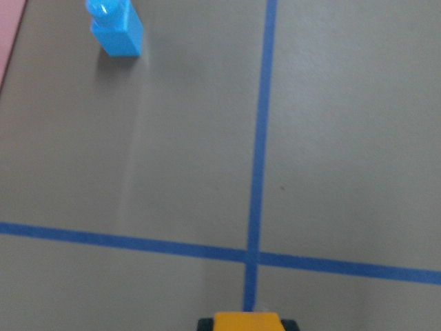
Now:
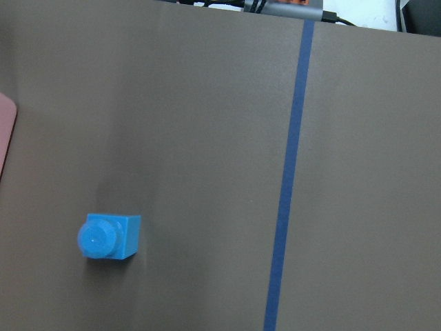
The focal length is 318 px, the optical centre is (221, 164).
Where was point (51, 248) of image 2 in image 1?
[64, 60]
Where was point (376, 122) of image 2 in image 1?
out of view
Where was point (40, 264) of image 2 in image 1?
[55, 73]
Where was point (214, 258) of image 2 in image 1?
[212, 56]
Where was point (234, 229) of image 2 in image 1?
[229, 31]
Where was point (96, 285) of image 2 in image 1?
[104, 86]
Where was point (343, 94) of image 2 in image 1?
out of view
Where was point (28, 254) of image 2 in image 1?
[44, 66]
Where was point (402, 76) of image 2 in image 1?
out of view
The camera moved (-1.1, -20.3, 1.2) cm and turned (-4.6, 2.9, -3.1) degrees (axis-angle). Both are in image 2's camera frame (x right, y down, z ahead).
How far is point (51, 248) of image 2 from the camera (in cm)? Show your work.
Same point in image 1: (64, 60)
Lens distortion: small
Corrected for the turn = (64, 60) rotated by (4.6, -2.9, 3.1) degrees = (45, 18)
Disparity in y = 18 - 248 = -230 px
Pixels from centre = 18 - 164 = -146 px
Depth = (focal length · move down - pixels from centre · move ahead) / disparity = (318 · (-20.3) - (-146) · 1.2) / (-230) = (-6455.4 - (-175.2)) / (-230) = -6280.2 / (-230) = 27.3 cm
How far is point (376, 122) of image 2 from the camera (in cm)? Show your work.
Same point in image 1: out of view, so can't triangulate
Estimated depth ≈ 28.8 cm
